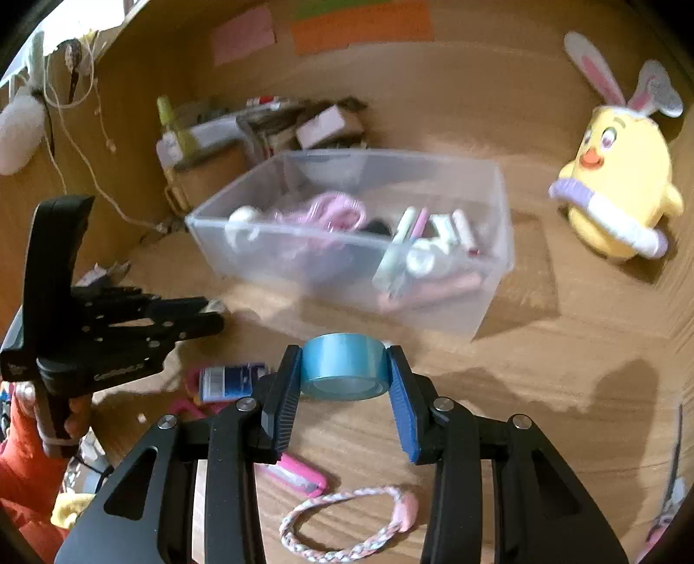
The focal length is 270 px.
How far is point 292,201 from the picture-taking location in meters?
0.338

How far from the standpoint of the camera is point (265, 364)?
0.181 meters

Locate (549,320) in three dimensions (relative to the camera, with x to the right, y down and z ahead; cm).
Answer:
(16.9, 2.5, 16.8)

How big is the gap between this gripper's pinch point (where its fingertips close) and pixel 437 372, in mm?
73

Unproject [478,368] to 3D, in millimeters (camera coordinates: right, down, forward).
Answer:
(92, 54, 158)

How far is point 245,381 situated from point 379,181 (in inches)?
9.59

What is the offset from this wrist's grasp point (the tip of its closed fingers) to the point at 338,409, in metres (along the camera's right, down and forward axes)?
(-0.003, 0.039, 0.028)

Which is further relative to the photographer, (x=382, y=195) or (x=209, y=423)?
(x=382, y=195)

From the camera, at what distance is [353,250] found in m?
0.159

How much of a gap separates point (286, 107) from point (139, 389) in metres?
0.369

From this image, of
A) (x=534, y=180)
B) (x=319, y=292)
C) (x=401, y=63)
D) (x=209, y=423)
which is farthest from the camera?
(x=534, y=180)

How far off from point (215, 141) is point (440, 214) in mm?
313

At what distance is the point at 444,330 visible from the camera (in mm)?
181

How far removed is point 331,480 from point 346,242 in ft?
0.460

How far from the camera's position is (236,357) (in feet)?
0.646

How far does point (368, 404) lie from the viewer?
0.515 feet

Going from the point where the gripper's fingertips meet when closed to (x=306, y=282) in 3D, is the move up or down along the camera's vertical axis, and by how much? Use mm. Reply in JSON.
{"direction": "up", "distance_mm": 41}

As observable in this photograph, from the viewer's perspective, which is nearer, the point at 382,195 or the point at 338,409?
the point at 338,409

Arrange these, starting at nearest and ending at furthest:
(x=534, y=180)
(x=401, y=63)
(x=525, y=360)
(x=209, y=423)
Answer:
(x=209, y=423) → (x=525, y=360) → (x=401, y=63) → (x=534, y=180)

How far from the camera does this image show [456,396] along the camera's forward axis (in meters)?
0.148

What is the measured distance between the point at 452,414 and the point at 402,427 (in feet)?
0.061

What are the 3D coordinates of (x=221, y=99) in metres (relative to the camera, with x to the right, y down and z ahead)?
(-0.234, -0.372, 0.391)

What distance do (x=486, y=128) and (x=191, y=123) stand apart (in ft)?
1.577

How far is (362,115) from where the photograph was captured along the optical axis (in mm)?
342

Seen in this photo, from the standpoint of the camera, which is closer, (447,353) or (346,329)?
(447,353)

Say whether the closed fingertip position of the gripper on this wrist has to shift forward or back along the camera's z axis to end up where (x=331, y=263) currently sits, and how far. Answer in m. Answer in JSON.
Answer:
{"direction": "forward", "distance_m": 0.050}

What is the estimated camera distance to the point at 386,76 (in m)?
0.285
